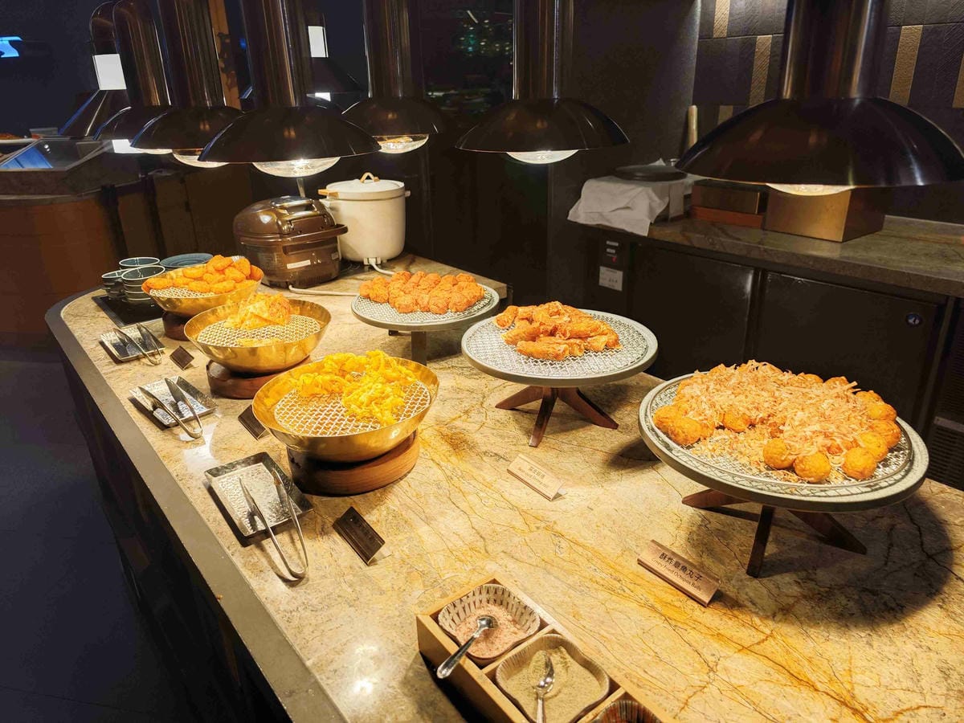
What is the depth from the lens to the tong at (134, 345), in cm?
144.2
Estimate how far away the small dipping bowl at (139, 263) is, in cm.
183.8
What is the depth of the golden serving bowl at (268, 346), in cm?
136.6
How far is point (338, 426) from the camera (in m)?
1.020
